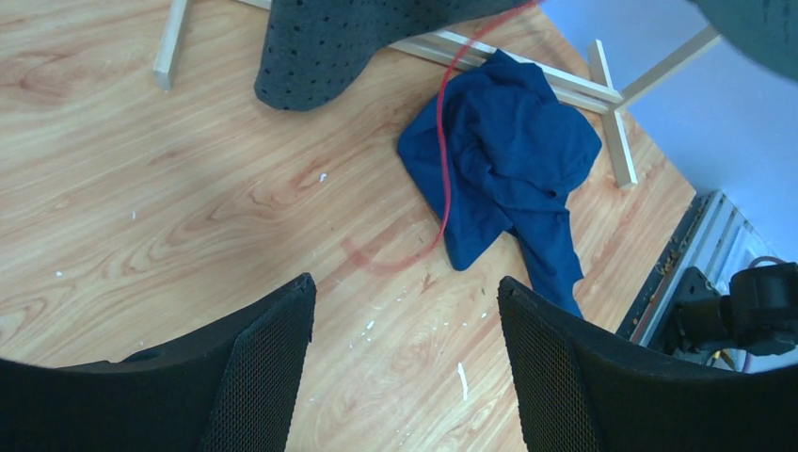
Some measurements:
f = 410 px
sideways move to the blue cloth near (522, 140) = 12.9 cm right
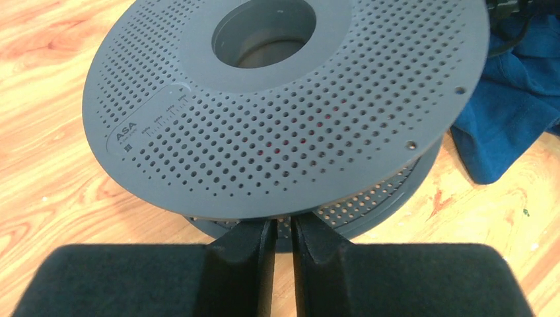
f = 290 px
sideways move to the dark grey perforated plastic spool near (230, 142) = 2.1 cm left
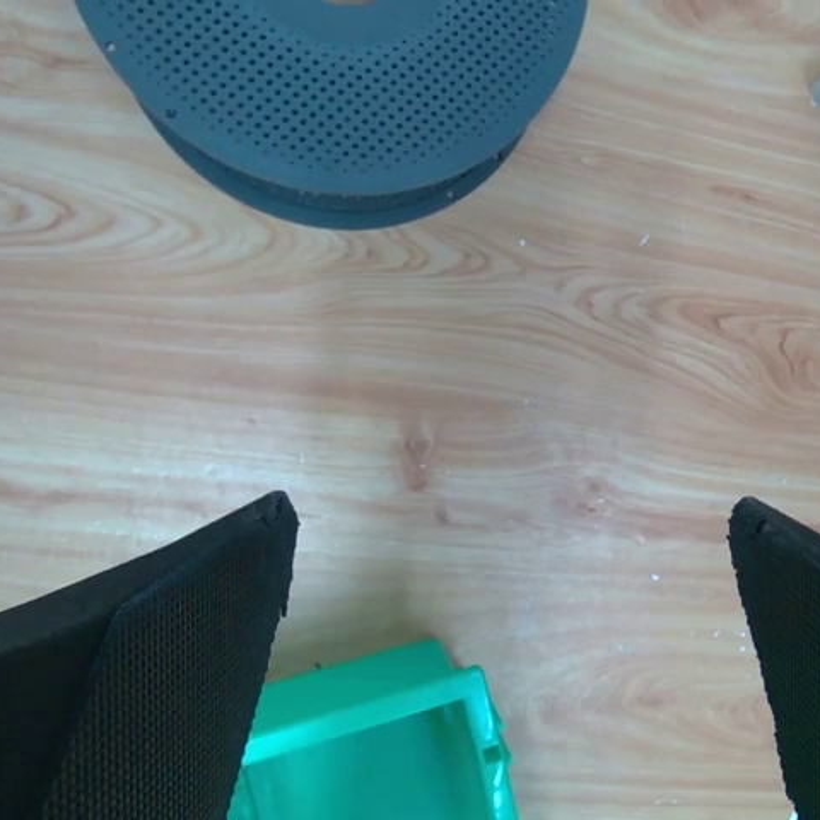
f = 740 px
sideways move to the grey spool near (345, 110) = 6.6 cm left
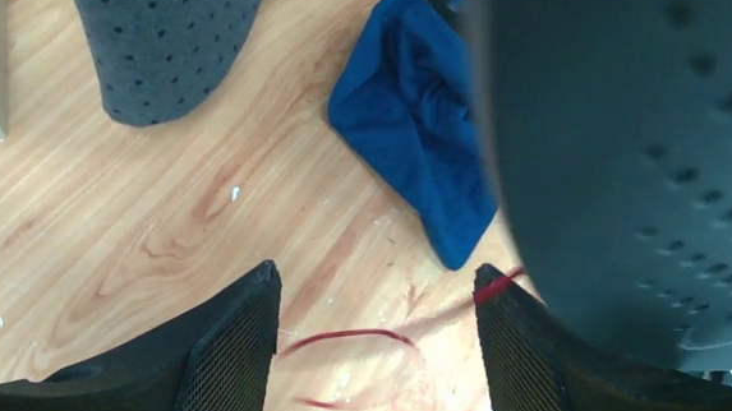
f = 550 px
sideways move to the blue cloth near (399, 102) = 1.4 cm right
